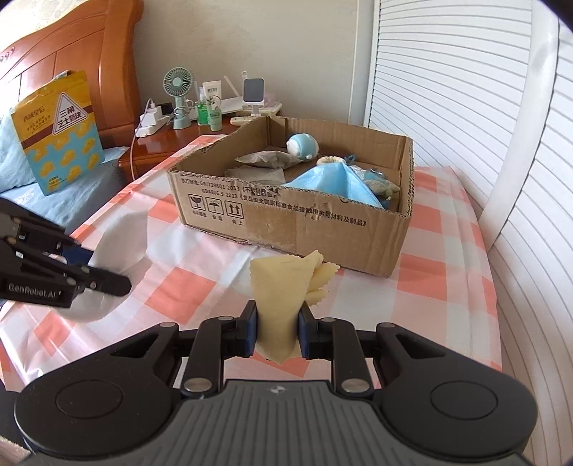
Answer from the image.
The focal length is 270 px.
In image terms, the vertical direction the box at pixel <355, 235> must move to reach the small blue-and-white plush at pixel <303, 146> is up.
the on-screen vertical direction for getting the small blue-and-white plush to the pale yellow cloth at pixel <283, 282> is down
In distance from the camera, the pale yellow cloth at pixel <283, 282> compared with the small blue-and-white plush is closer.
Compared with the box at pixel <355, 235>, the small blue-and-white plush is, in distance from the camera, farther.
